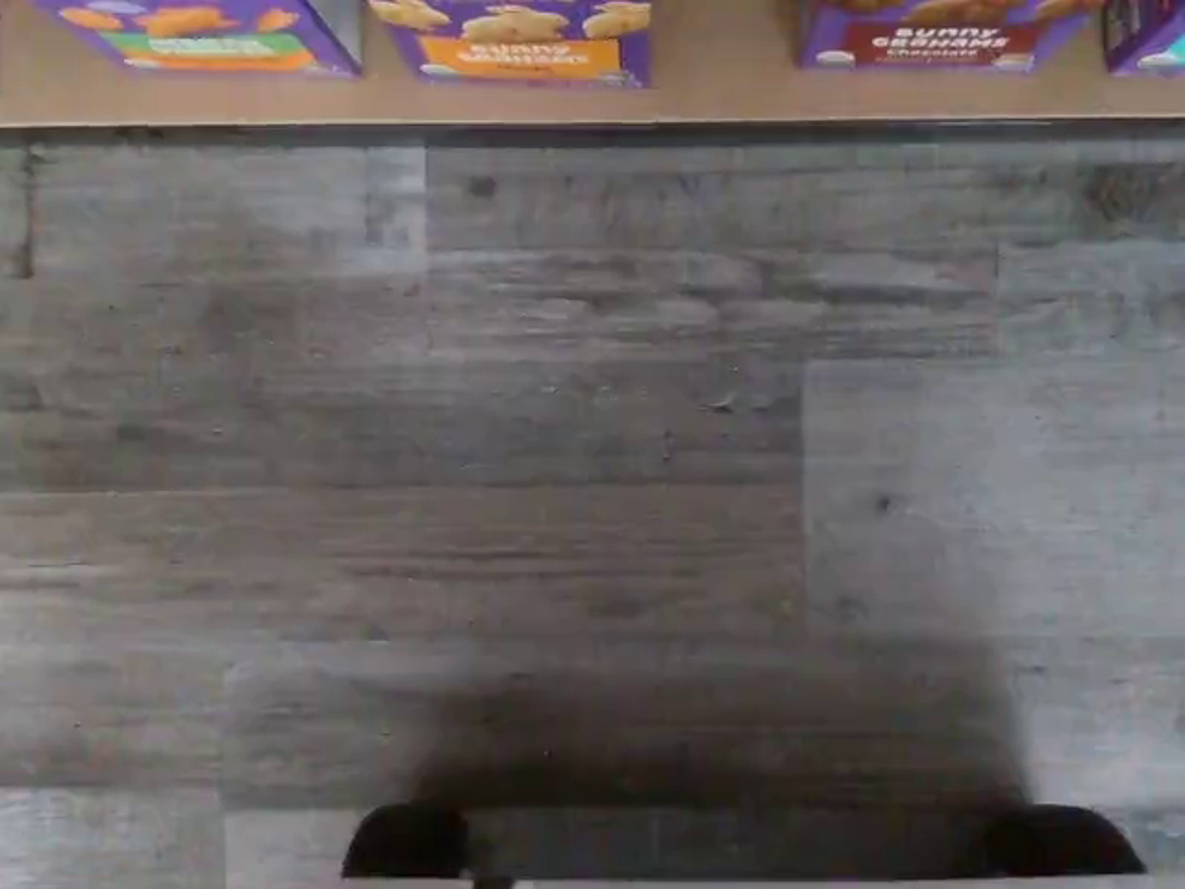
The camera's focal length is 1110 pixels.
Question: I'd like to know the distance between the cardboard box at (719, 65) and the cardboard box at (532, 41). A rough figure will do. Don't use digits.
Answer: Five inches.

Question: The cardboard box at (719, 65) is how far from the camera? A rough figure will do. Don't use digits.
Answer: Twenty-six inches.

